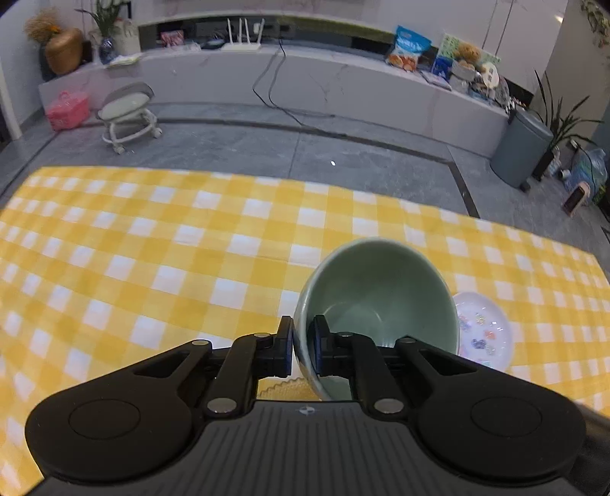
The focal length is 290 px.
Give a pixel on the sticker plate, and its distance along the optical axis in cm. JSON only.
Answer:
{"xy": [492, 317], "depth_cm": 26.0}

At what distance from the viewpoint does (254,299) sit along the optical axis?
0.835 ft

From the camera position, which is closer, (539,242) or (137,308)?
(137,308)

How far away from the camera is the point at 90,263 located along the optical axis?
250mm

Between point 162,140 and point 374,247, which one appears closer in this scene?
point 374,247

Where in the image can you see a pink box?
[67,111]

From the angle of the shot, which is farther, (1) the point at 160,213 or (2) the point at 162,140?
(2) the point at 162,140

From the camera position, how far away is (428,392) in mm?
66

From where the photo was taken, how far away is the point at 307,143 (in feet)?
3.754

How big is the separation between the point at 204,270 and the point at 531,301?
0.401 meters

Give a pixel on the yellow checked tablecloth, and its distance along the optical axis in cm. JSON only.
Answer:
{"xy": [153, 248], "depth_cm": 27.3}

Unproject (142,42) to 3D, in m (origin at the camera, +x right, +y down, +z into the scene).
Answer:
(-0.998, -1.293, 1.158)

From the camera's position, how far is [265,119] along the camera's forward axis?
124.4 cm

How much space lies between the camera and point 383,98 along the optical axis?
1223mm

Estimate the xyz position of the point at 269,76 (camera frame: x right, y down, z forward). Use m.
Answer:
(-0.175, -0.866, 1.191)

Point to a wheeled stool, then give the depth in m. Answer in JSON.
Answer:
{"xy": [128, 115], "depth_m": 0.934}

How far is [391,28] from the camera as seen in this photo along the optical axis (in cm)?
110.1

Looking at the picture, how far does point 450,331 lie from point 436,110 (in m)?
1.451

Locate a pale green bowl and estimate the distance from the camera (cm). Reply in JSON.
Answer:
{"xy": [381, 290], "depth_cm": 17.6}

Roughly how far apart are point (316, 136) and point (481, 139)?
0.949 m

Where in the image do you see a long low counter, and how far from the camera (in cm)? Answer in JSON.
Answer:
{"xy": [305, 76], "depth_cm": 118.2}

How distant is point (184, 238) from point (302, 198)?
0.479 feet

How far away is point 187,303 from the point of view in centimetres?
24.2
